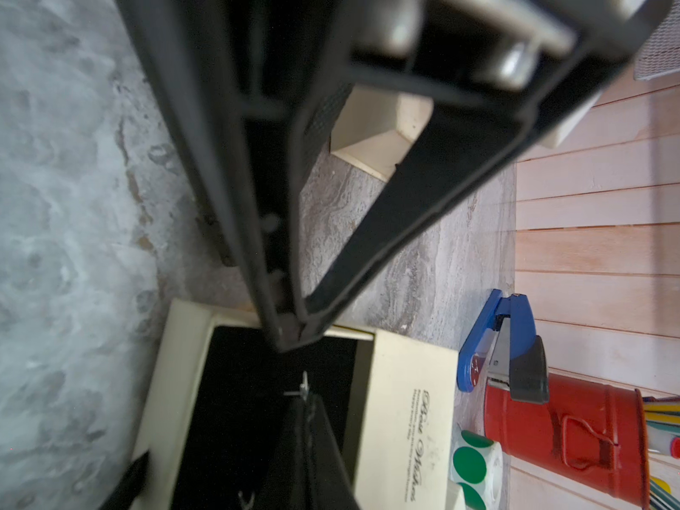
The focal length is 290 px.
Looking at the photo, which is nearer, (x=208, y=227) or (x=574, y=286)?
(x=208, y=227)

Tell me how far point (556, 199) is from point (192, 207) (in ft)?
1.899

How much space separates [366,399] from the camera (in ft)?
0.345

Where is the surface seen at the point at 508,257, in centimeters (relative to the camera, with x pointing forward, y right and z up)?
(45.3, 24.5, -0.3)

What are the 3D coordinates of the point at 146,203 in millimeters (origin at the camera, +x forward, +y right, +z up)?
(77, -56, 14)

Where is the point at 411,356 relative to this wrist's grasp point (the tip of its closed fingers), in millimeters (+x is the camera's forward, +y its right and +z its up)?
(31, 40, 9)

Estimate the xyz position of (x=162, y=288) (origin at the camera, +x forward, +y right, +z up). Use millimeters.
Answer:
(80, -53, -9)

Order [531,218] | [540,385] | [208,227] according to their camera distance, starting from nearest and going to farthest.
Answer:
1. [208,227]
2. [540,385]
3. [531,218]

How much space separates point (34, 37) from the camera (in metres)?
0.058

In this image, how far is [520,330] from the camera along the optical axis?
304 millimetres

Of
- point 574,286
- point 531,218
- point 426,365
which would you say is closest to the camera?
point 426,365

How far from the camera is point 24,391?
2.24 inches

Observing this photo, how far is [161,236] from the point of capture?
80 millimetres

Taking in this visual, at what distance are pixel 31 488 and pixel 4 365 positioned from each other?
0.090 ft

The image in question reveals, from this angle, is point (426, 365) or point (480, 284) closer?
point (426, 365)

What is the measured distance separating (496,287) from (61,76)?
16.98 inches

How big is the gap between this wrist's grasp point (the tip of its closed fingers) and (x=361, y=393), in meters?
0.022

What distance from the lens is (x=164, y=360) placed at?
7.4cm

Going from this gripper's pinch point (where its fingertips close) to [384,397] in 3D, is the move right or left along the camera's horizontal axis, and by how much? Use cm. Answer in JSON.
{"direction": "right", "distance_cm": 2.7}

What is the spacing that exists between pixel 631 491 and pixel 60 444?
0.399 m

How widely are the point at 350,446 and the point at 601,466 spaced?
30.0cm

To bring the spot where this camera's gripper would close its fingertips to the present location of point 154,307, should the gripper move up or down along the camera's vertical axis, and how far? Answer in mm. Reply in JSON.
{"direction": "up", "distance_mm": 35}

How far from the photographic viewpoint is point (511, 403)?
0.328 m

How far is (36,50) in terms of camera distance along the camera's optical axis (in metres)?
0.059

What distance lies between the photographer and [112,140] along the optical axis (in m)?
0.070

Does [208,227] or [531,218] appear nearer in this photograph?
[208,227]

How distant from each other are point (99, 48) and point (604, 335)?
0.592 meters
